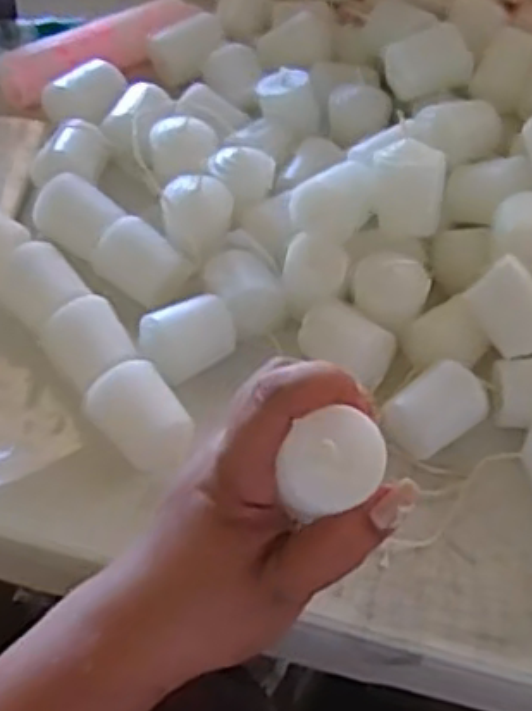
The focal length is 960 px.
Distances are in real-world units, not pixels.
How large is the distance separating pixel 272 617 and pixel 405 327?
21.8 cm

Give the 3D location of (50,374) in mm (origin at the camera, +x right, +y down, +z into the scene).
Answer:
(-108, 10, 491)

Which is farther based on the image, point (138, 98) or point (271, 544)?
point (138, 98)

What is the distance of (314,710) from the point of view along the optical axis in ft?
3.094

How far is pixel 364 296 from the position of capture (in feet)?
1.662

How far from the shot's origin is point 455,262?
0.545m

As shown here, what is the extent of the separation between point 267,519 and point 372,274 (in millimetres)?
213

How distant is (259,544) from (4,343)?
9.49 inches

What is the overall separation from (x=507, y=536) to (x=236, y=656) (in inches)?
6.71

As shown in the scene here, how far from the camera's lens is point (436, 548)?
44.0 cm

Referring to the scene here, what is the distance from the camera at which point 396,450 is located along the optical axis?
1.553ft

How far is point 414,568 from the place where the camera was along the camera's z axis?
43.3cm

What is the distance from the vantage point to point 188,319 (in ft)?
1.621

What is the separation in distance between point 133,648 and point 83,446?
14.9cm

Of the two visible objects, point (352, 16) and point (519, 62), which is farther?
point (352, 16)

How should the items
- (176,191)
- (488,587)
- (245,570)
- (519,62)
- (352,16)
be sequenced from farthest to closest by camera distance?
(352,16), (519,62), (176,191), (488,587), (245,570)

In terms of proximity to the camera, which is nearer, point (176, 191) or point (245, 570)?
point (245, 570)

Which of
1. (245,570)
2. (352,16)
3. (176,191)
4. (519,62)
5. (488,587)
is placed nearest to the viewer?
(245,570)

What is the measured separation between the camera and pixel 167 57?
65.8cm

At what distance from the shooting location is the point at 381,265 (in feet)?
1.646

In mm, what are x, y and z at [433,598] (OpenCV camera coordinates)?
(75, 109, 425)

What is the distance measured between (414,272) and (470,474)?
10.9cm

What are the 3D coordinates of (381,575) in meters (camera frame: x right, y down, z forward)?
(0.052, 0.100, 0.429)
